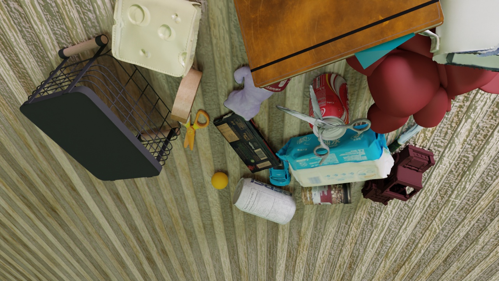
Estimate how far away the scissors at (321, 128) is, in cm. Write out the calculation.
Edge pixels: (277, 106), (321, 164)
True size parallel to the image plane ≈ 11.2 cm
Size in the image = √((321 - 277)² + (164 - 106)²) = 73 px
Focal length ≈ 360 px
Depth = focal length × true size / size in the image = 360 × 11.2 / 73 = 55.2 cm
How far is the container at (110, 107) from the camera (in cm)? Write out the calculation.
Edge pixels: (58, 51), (171, 150)
True size parallel to the image plane ≈ 27.2 cm
Size in the image = √((171 - 58)² + (150 - 51)²) = 150 px
Depth = focal length × true size / size in the image = 360 × 27.2 / 150 = 65.3 cm
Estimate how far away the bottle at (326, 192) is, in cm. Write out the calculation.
Edge pixels: (301, 194), (351, 193)
True size parallel to the image plane ≈ 11.1 cm
Size in the image = √((351 - 301)² + (194 - 193)²) = 50 px
Depth = focal length × true size / size in the image = 360 × 11.1 / 50 = 79.9 cm
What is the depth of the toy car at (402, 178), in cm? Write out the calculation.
Edge pixels: (377, 202), (429, 150)
True size parallel to the image plane ≈ 15.0 cm
Size in the image = √((429 - 377)² + (202 - 150)²) = 74 px
Depth = focal length × true size / size in the image = 360 × 15.0 / 74 = 73.0 cm
